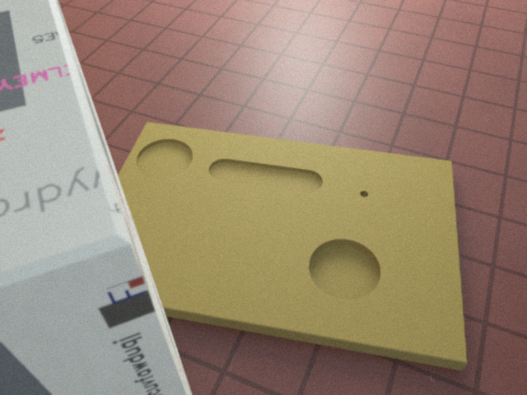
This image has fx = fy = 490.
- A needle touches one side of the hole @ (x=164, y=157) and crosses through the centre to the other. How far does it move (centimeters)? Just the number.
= 4
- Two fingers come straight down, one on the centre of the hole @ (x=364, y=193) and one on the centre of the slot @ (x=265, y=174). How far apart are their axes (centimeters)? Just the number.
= 6
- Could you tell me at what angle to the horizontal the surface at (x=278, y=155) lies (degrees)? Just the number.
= 0
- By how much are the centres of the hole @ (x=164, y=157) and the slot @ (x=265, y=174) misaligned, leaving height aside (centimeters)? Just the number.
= 7
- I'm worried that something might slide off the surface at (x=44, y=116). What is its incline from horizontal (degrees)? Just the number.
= 0
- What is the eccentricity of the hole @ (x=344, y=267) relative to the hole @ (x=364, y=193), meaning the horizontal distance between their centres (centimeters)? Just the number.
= 5
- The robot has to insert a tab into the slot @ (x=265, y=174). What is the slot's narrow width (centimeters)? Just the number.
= 2
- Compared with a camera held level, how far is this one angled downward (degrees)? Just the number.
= 49
